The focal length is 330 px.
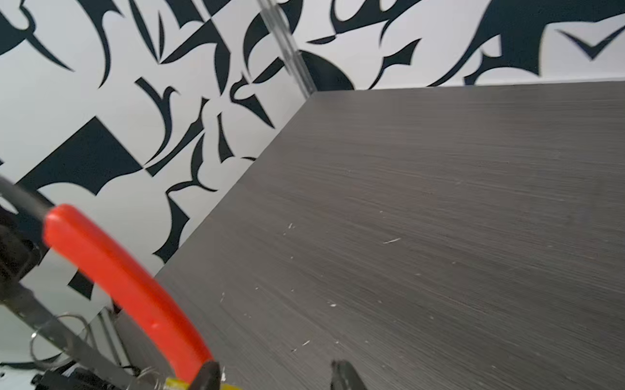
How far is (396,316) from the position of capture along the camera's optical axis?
0.40m

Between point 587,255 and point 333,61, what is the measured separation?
2.089ft

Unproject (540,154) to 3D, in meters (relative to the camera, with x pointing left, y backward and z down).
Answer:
(-0.297, -0.465, -0.050)

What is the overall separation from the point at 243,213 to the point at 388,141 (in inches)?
12.55

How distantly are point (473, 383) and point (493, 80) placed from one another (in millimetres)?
500

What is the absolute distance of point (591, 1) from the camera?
0.48 m

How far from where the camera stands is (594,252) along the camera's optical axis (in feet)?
1.19

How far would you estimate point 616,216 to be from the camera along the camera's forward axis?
377 millimetres

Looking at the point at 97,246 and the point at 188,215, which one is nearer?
the point at 97,246

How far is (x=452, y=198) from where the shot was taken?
0.48m

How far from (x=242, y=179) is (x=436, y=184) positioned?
1.456 ft

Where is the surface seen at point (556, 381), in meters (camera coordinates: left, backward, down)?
(-0.207, -0.307, 0.150)

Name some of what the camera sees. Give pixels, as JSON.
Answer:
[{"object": "yellow-tagged key", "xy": [231, 389]}]

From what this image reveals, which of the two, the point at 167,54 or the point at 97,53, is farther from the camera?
the point at 167,54

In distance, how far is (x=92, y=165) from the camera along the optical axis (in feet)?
1.99

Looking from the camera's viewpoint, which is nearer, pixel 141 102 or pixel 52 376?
pixel 52 376

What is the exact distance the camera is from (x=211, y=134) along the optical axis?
777mm

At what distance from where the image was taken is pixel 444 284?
15.81 inches
